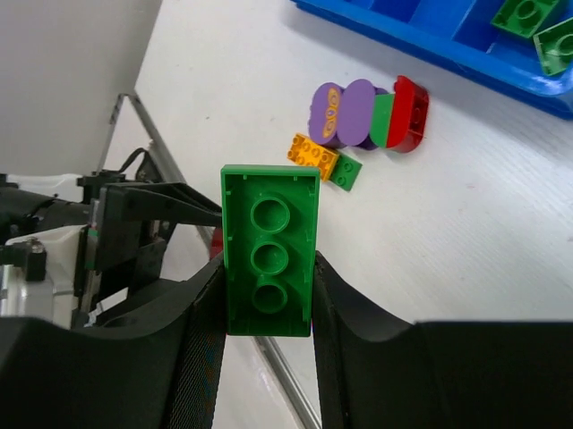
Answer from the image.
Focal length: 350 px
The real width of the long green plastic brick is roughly 1.2 inches.
